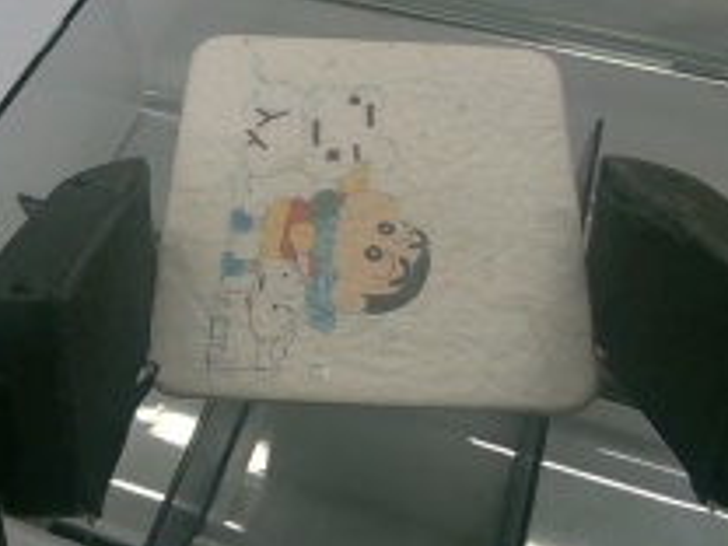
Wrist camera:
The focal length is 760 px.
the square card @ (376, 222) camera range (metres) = 0.093
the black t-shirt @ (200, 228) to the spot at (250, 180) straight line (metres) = not found
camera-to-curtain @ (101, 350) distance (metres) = not in this picture
